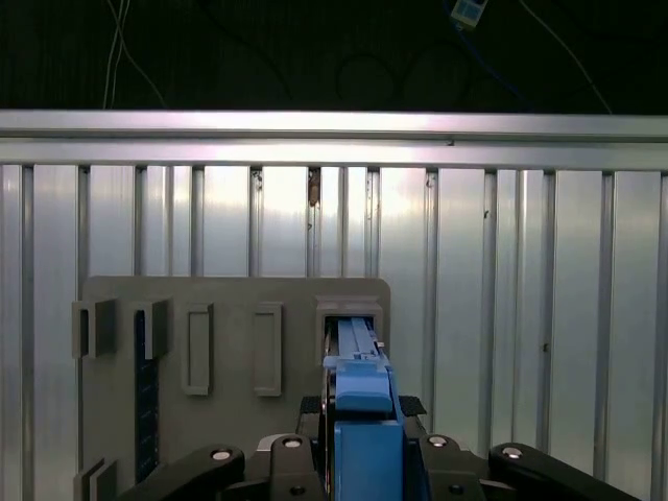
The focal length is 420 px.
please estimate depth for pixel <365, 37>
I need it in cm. 110.7 centimetres
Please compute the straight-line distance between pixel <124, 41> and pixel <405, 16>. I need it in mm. 770 millimetres
